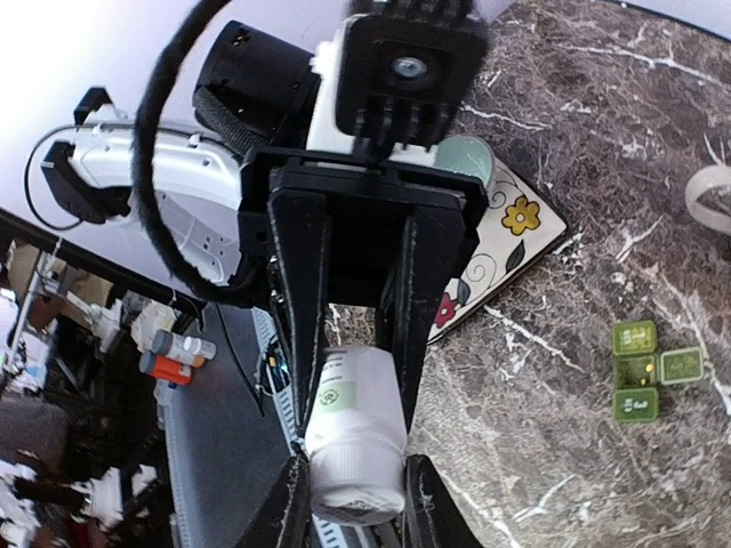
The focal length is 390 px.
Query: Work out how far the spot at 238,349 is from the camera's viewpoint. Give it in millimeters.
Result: 688mm
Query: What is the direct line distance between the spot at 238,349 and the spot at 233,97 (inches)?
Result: 22.2in
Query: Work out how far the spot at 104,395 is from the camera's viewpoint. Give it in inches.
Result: 113.8in
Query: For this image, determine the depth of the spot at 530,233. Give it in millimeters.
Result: 399mm
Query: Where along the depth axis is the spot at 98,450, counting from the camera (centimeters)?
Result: 248.2cm
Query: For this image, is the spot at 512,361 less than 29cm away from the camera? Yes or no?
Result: no
